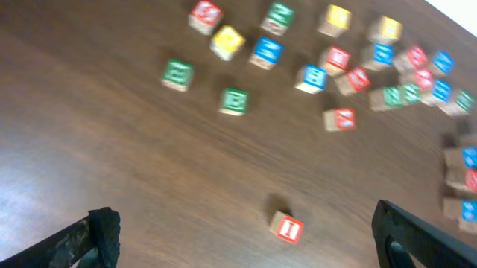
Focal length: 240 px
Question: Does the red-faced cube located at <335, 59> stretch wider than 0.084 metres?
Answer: nope

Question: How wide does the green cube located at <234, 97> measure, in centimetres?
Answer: 3.4 centimetres

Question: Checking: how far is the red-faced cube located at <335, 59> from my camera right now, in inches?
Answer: 14.4 inches

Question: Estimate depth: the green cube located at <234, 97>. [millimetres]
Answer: 333 millimetres

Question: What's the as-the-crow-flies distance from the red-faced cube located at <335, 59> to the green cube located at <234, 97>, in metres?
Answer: 0.169 metres

